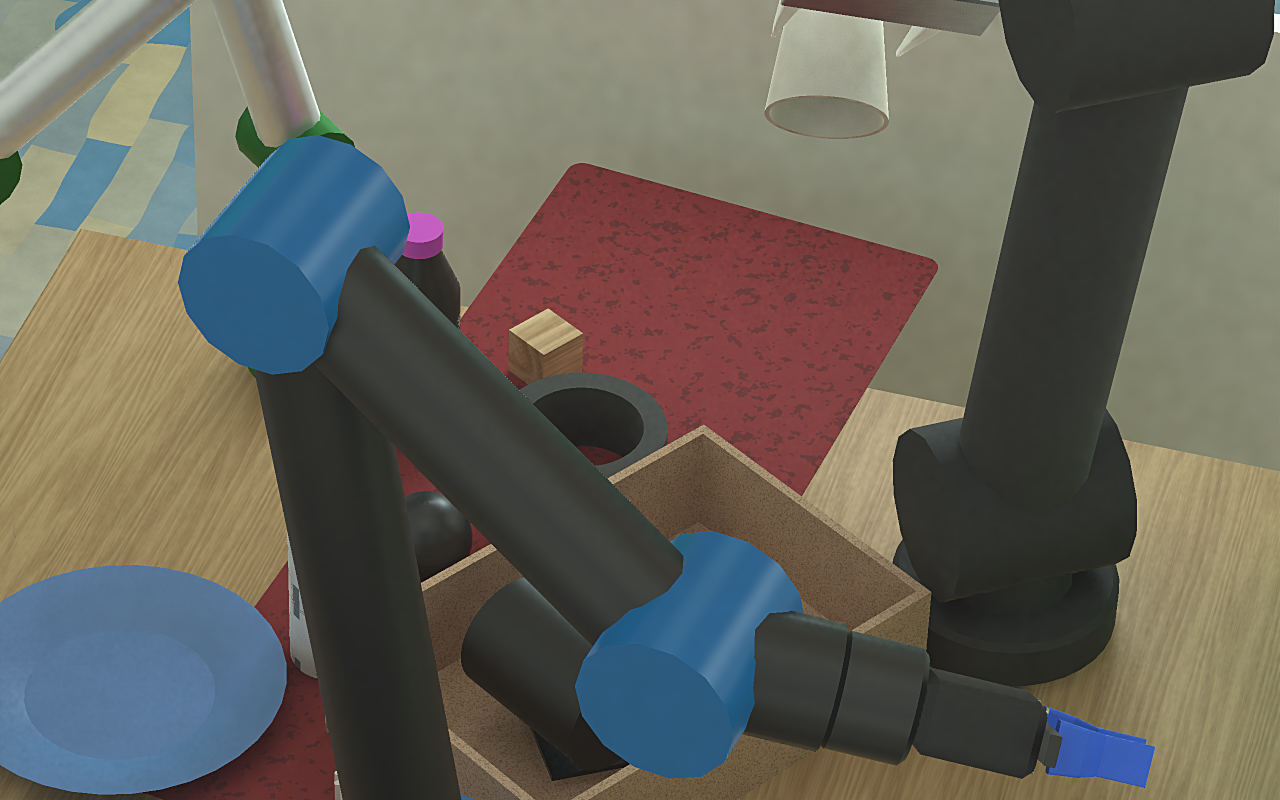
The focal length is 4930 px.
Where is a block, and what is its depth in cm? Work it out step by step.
Pixel: (544, 347)
Edges: (509, 353), (582, 336)
Size in pixels = sqrt((582 - 509)**2 + (353 - 336)**2) = 75 px
True size ~ 4.8 cm
Distance = focal length * true size / size in pixels = 4930 * 4.8 / 75 = 315.5 cm
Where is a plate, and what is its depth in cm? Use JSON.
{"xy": [132, 679], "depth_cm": 294.4}
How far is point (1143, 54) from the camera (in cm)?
258.6
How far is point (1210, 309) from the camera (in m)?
3.38
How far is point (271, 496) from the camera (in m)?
3.08
